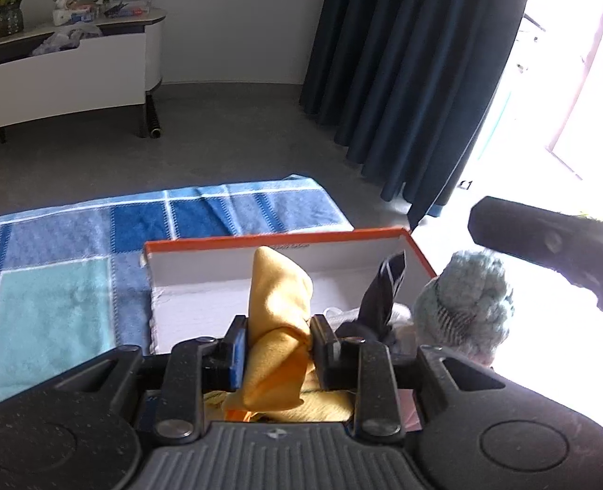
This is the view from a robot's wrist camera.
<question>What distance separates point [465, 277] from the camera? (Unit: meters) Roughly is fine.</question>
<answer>Approx. 0.21 m</answer>
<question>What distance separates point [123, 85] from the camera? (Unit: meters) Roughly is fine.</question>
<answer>Approx. 0.86 m</answer>
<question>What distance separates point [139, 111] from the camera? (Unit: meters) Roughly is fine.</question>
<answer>Approx. 1.06 m</answer>
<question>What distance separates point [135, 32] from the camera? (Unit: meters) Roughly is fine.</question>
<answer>Approx. 0.82 m</answer>
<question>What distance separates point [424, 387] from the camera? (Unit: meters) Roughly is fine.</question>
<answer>Approx. 0.08 m</answer>
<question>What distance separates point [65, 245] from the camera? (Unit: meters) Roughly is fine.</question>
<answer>Approx. 0.27 m</answer>
